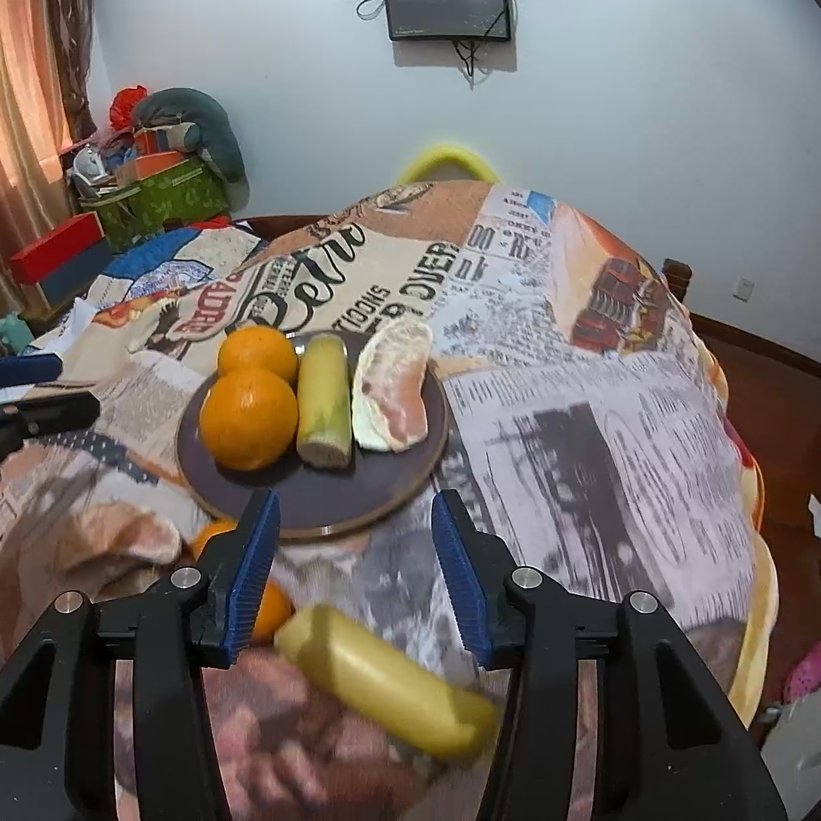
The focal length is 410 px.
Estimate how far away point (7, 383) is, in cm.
17.8
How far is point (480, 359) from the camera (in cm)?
32.2
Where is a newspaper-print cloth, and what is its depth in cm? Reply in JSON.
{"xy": [592, 448], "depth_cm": 25.4}
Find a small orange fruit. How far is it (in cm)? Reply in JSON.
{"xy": [259, 344], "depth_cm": 29.4}
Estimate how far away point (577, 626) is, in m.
0.062
